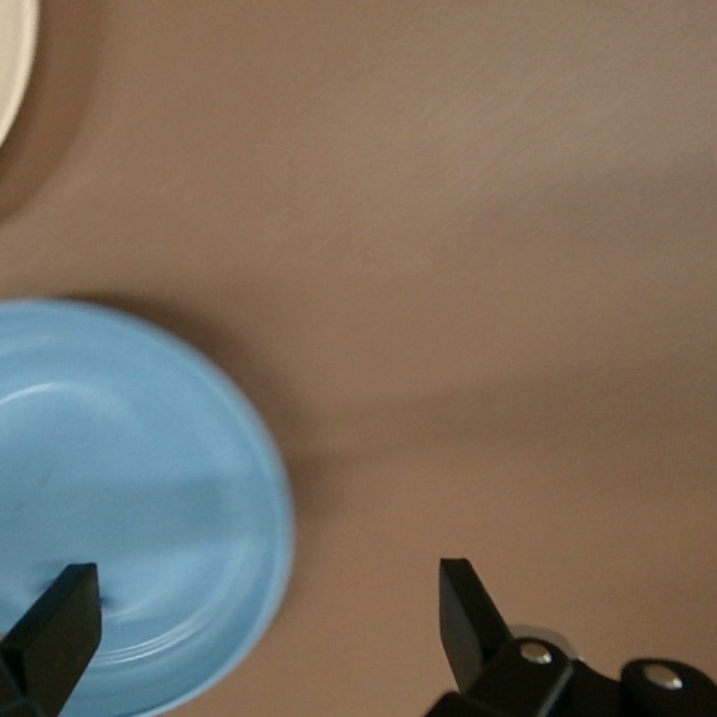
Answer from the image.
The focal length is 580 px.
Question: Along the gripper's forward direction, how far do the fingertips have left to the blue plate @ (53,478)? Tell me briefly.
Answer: 3.8 in in the pointing direction.

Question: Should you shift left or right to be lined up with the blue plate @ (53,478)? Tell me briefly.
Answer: Hmm, left.

